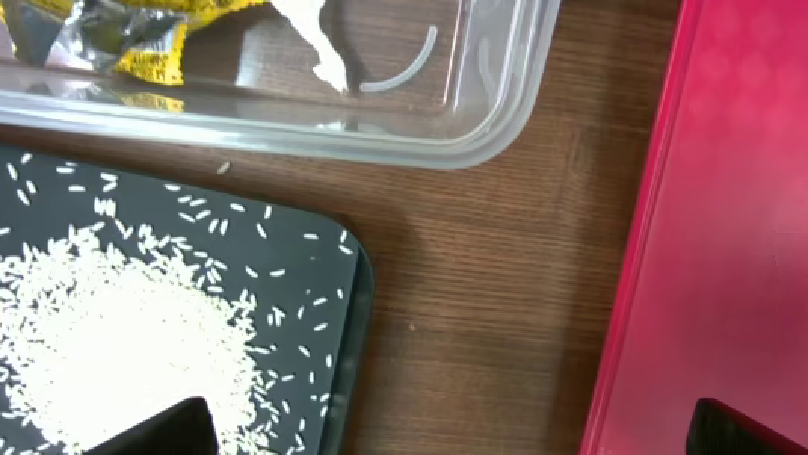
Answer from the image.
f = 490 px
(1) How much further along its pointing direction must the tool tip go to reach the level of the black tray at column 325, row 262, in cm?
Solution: 11.8 centimeters
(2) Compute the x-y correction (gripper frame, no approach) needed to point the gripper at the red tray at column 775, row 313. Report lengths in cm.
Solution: right: 15.9 centimeters / down: 6.2 centimeters
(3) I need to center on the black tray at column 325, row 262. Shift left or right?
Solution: left
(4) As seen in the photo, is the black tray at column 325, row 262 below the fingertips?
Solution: no
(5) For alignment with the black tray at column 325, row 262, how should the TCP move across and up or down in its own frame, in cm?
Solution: left: 5.6 centimeters / down: 2.6 centimeters
